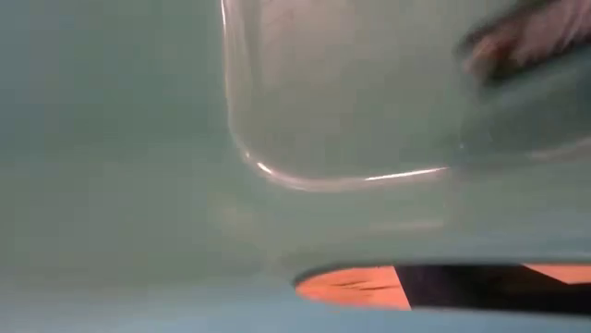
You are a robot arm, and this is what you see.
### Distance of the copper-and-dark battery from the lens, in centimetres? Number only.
9.8

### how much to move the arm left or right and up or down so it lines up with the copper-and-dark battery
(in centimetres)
7.1 right, then 6.5 up

